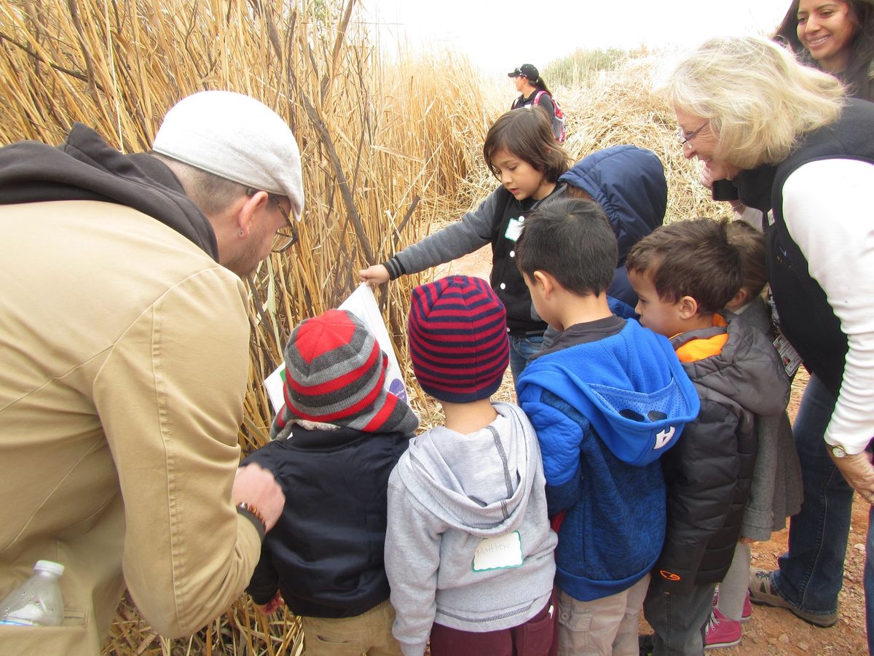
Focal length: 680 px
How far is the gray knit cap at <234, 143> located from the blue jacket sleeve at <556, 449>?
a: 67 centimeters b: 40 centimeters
a: 67 centimeters
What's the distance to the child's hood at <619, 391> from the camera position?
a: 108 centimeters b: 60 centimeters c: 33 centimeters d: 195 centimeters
a: 108 centimeters
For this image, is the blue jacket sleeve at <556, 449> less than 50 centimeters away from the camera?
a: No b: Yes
a: No
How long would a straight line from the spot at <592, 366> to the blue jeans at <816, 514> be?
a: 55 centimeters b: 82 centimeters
b: 82 centimeters
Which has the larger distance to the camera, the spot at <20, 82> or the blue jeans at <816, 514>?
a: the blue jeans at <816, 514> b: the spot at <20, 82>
a: the blue jeans at <816, 514>
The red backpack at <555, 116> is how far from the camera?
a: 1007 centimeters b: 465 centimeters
b: 465 centimeters
